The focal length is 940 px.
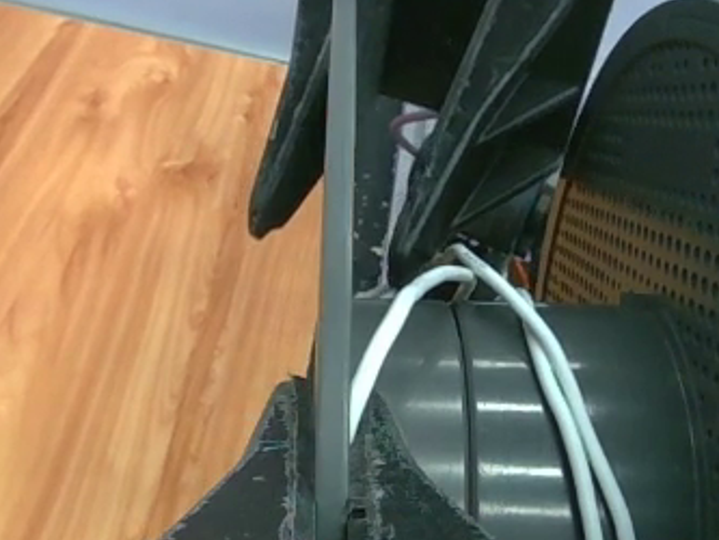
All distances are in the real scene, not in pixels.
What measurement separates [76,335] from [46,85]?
0.255m

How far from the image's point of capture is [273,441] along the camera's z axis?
11.4cm

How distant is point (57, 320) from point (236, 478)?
504 mm

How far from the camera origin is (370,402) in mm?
138

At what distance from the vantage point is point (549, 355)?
6.31 inches

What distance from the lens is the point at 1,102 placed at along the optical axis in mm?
704

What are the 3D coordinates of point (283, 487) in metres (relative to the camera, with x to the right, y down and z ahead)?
(-0.008, 0.023, 0.099)

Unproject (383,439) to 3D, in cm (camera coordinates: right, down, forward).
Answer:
(0.3, 2.1, 11.6)

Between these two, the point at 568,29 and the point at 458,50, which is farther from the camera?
the point at 458,50

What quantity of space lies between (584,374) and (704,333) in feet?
0.071

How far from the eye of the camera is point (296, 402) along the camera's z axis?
0.131 m

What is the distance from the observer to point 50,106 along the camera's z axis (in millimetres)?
713

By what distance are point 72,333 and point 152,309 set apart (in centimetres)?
5.2

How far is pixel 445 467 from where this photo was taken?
0.499 ft

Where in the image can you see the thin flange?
[342,197]

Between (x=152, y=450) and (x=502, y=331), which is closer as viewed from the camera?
(x=502, y=331)

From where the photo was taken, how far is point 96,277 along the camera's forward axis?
605 mm

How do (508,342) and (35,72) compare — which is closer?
(508,342)

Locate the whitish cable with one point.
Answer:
[568,387]
